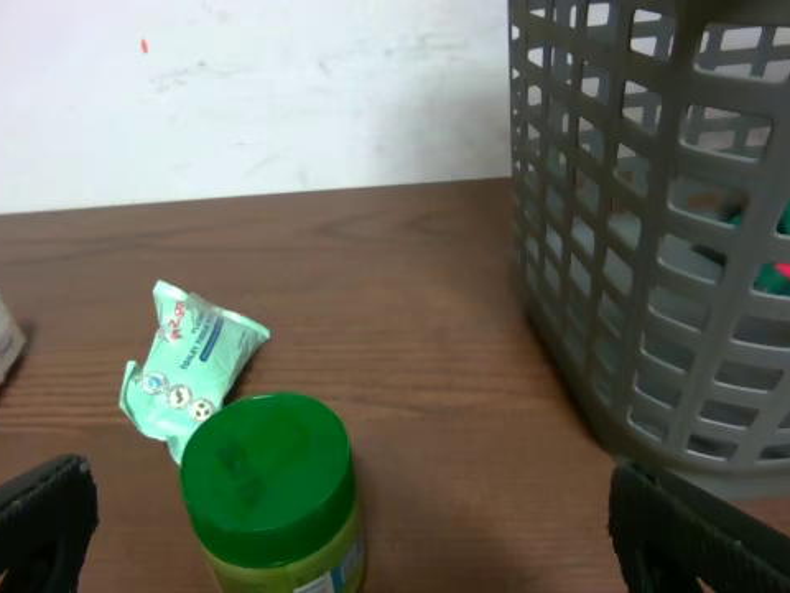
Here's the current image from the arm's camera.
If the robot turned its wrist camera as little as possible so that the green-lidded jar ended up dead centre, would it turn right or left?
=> left
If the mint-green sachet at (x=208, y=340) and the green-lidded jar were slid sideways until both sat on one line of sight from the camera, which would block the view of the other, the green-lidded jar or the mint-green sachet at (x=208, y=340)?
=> the green-lidded jar
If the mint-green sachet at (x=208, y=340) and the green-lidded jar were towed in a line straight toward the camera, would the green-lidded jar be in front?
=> yes
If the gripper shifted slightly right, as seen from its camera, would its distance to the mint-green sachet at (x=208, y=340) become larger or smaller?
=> larger
